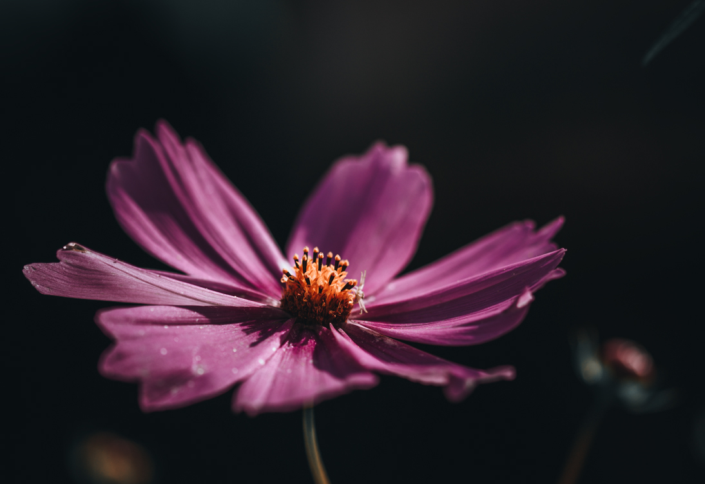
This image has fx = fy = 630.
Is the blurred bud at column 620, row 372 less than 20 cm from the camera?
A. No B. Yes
B
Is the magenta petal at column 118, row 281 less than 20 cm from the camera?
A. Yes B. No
A
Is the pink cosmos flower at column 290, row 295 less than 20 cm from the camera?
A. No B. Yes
B
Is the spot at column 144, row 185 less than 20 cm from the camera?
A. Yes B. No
A
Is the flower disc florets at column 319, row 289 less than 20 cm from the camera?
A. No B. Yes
B
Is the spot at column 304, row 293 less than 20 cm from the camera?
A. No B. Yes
B
